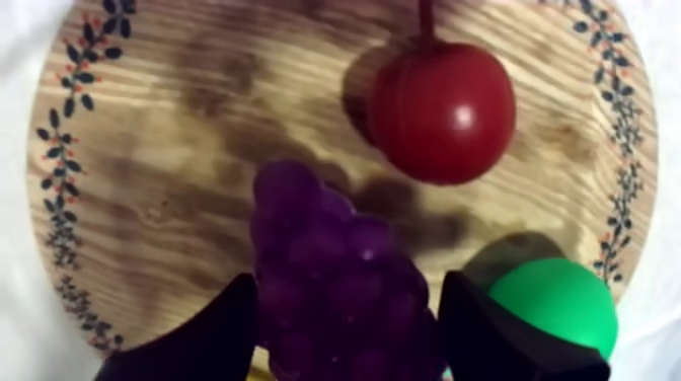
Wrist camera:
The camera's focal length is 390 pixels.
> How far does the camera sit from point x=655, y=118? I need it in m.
0.15 meters
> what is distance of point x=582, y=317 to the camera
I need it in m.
0.13 meters
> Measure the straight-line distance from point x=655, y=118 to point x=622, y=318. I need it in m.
0.14 meters
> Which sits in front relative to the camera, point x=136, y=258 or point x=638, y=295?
Point x=136, y=258
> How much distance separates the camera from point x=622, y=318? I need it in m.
0.21 meters
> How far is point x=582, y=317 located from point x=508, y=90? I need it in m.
0.09 meters
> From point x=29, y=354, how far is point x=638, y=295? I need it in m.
0.43 meters
